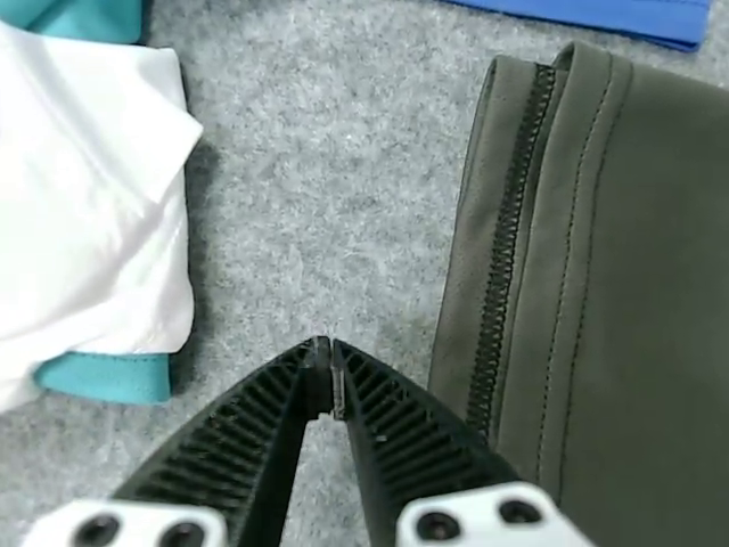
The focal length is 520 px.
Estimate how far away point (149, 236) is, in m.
0.14
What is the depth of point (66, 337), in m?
0.13
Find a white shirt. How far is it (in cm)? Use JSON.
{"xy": [80, 193], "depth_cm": 13.0}
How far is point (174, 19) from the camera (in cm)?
17.1
